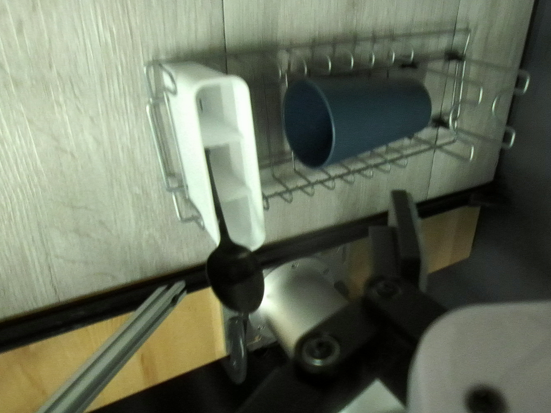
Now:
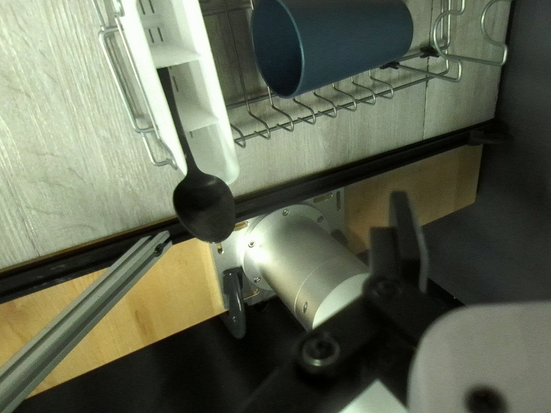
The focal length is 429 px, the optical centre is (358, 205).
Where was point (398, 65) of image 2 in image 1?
[412, 136]
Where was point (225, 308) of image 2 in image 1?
[227, 352]
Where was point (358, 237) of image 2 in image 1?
[357, 286]
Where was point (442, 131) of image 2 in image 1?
[445, 192]
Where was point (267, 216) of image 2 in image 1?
[277, 268]
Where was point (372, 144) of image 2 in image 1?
[380, 203]
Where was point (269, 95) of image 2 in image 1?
[292, 159]
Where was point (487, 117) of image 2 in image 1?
[486, 180]
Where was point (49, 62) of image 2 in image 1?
[97, 126]
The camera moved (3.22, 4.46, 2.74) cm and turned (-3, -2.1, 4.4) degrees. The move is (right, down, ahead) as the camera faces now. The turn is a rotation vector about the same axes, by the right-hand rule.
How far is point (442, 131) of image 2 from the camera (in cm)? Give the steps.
Match in image 1: (445, 192)
Lens distortion: small
Without the rotation = (445, 192) rotated by (3, 2.1, -4.4) degrees = (460, 162)
Shift in y = 162 - 131 = 31 px
Pixels from centre = 162 - 205 = -43 px
Depth = (focal length · move down - pixels from centre · move ahead) / shift = (429 · 4.46 - (-43) · 2.74) / 31 = (1913.34 - (-117.82)) / 31 = 2031.16 / 31 = 65.5 cm
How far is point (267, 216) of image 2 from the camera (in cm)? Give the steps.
Match in image 1: (277, 268)
Lens distortion: small
Without the rotation = (277, 268) rotated by (3, 2.1, -4.4) degrees = (298, 250)
Shift in y = 250 - 216 = 34 px
Pixels from centre = 250 - 205 = 45 px
Depth = (focal length · move down - pixels from centre · move ahead) / shift = (429 · 4.46 - 45 · 2.74) / 34 = (1913.34 - 123.3) / 34 = 1790.04 / 34 = 52.6 cm
